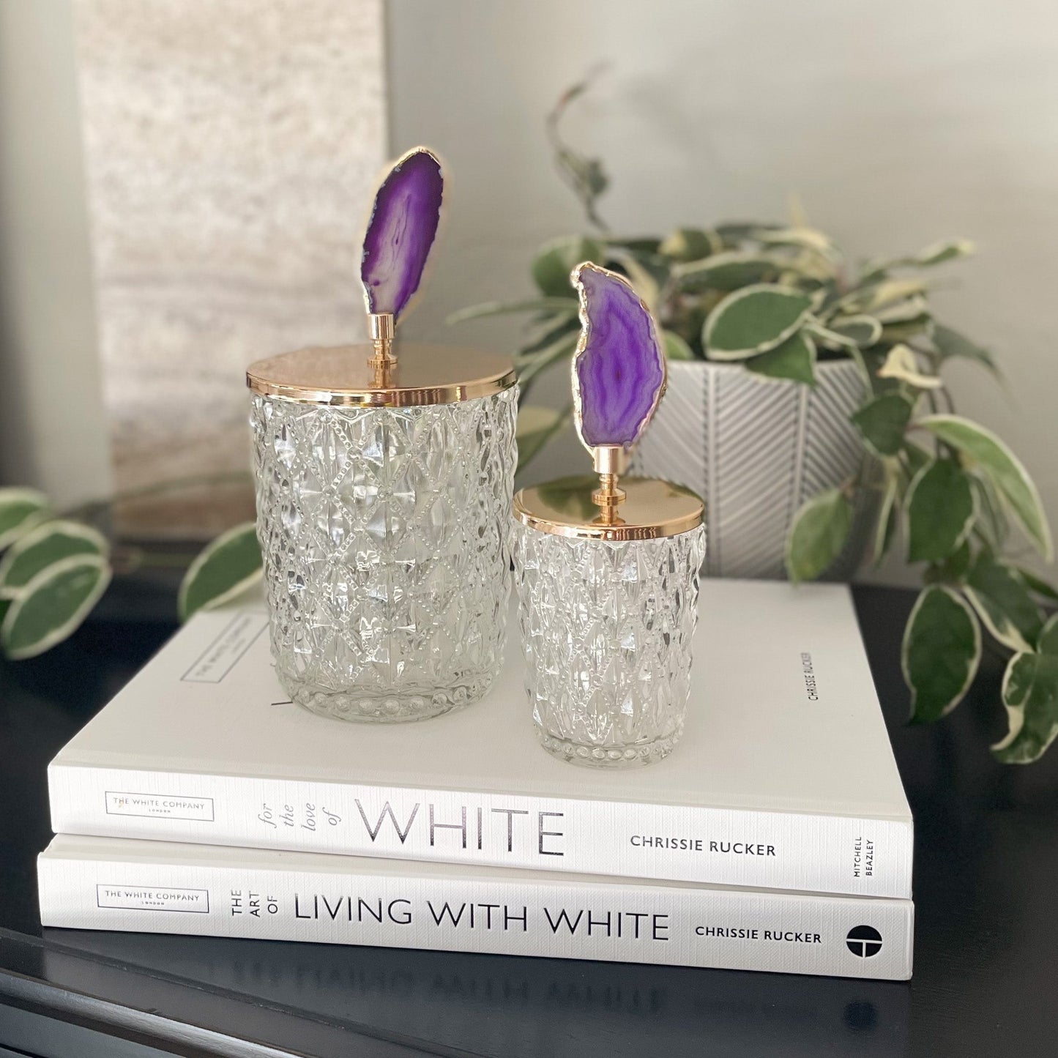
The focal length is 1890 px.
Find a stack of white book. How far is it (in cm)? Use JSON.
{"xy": [501, 810], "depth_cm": 57.8}
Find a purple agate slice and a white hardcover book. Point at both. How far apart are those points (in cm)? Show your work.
Purple agate slice: at (615, 360), depth ≈ 57.2 cm
White hardcover book: at (463, 911), depth ≈ 58.0 cm
Difference in the image plane ≈ 17.4 cm
Depth difference = 58.0 - 57.2 = 0.8 cm
Straight-line distance = sqrt(difference in the image plane^2 + depth difference^2) = sqrt(17.4^2 + 0.8^2) = 17.4 cm
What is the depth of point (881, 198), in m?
0.889
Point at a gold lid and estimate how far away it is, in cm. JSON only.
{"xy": [382, 375], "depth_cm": 60.4}
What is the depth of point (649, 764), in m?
0.598
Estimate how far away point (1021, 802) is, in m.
0.664
